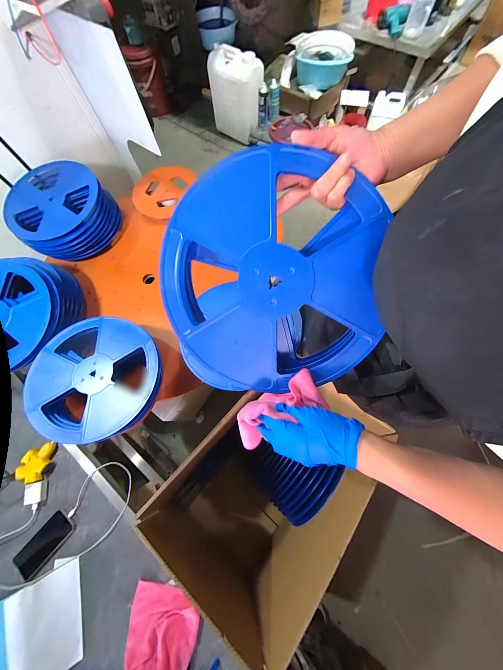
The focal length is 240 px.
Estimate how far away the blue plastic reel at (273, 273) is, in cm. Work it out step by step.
Edges: (276, 143), (276, 393)
Real span parallel to the image plane ~ 35.3 cm
Span in pixels = 393 - 143 = 250 px
Distance = focal length * real span / span in pixels = 240 * 35.3 / 250 = 33.9 cm
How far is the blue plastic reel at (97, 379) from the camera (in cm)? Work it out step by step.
Edges: (25, 380), (161, 380)
Real span parallel to the image plane ~ 35.6 cm
Span in pixels = 161 - 25 = 136 px
Distance = focal length * real span / span in pixels = 240 * 35.6 / 136 = 62.8 cm
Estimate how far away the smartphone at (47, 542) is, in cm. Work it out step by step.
Edges: (70, 519), (20, 574)
Real span parallel to the image plane ~ 20.7 cm
Span in pixels = sqrt((70 - 20)**2 + (574 - 519)**2) = 74 px
Distance = focal length * real span / span in pixels = 240 * 20.7 / 74 = 67.1 cm
